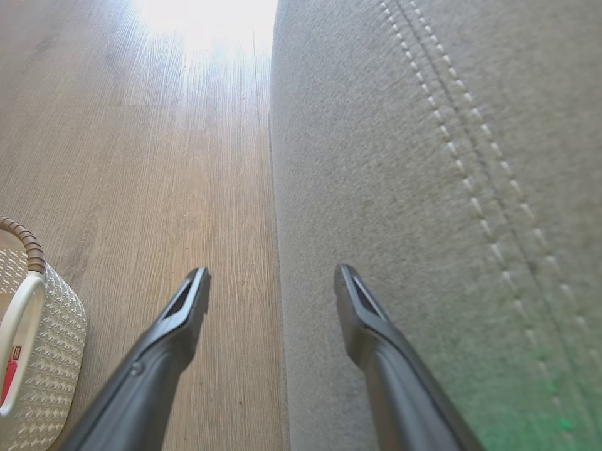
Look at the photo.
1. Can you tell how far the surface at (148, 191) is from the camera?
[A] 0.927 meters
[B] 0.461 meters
B
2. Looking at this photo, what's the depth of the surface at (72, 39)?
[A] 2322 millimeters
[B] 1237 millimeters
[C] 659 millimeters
C
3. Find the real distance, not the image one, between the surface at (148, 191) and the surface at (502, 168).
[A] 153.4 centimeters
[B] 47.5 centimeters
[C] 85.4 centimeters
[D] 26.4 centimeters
B
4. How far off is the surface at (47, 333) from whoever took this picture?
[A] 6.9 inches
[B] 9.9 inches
B
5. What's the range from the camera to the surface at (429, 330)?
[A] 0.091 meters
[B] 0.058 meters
A
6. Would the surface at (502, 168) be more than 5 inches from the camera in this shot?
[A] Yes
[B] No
B
